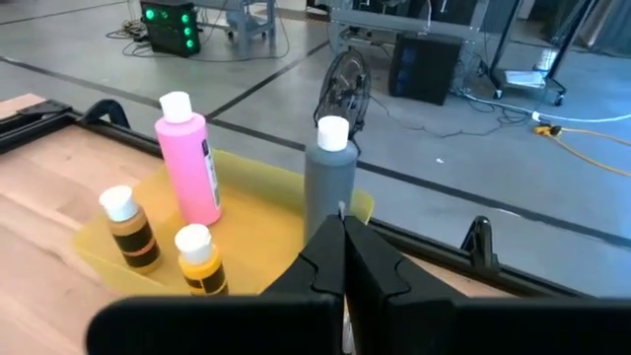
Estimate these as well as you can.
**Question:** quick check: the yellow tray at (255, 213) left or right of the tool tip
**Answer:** left

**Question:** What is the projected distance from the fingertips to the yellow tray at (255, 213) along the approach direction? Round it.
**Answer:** approximately 28 cm

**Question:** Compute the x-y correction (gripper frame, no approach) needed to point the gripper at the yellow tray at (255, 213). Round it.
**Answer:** 9 cm to the left, 14 cm down

